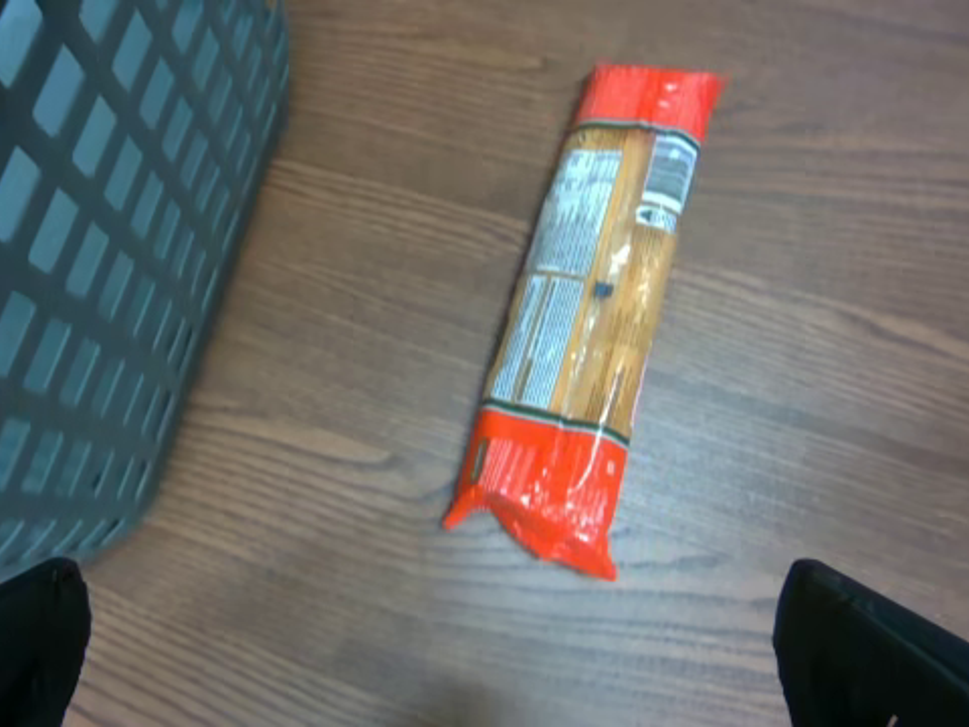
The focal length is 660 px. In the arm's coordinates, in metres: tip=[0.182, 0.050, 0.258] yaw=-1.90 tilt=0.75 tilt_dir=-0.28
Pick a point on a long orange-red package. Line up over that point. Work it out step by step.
Long orange-red package: at (542, 475)
Where the gripper would land: (438, 574)
Offset right in the picture ≈ 0.052 m
Offset up in the picture ≈ 0.047 m
Picture right, in the arm's axes = (cos(yaw), sin(yaw)) = (cos(-1.90), sin(-1.90)) = (-0.323, -0.946)
Picture up, in the arm's axes = (-sin(yaw), cos(yaw)) = (0.946, -0.323)
Move = offset right · picture right + offset up · picture up = 0.052 · (-0.323, -0.946) + 0.047 · (0.946, -0.323) = (0.028, -0.064) m
Target = tip + move = (0.182, 0.050) + (0.028, -0.064) = (0.210, -0.014) m
Length of the move = √(0.028² + (-0.064)²) = 0.070 m
Already lined up (within 0.02 m)? 0.070 ≥ 0.02, so no
